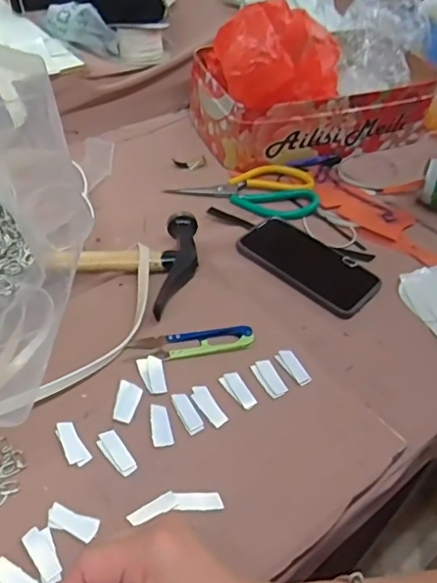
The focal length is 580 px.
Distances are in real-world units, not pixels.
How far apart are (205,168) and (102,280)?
0.833ft

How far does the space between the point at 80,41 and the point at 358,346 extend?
615 mm

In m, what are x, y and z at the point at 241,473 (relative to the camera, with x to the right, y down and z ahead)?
(0.017, 0.139, 0.451)

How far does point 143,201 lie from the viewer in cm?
71.2

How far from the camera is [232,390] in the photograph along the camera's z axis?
501 mm

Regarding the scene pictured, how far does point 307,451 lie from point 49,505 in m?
0.203

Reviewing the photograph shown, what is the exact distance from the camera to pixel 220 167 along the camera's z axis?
0.768 m

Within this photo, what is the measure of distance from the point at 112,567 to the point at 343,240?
494mm

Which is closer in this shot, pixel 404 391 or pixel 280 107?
pixel 404 391

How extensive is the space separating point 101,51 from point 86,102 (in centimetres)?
11.8

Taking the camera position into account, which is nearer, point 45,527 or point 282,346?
point 45,527

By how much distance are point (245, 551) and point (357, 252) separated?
37.9 cm

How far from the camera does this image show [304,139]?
76.1 cm

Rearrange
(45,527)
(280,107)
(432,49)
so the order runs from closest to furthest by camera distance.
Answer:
(45,527) → (280,107) → (432,49)

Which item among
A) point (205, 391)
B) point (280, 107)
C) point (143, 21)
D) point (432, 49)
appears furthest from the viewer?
point (432, 49)

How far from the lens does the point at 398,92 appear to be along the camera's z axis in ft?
2.686

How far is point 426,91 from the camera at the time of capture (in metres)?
0.795

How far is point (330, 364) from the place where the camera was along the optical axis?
54.8cm

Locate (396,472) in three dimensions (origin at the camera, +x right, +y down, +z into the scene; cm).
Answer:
(14.9, 15.2, 50.0)

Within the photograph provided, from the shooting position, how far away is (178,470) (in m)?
0.450

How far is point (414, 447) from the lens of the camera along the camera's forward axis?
1.677 ft

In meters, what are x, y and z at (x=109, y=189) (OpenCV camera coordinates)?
(-0.138, -0.129, 0.721)

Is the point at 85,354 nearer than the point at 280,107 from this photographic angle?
Yes
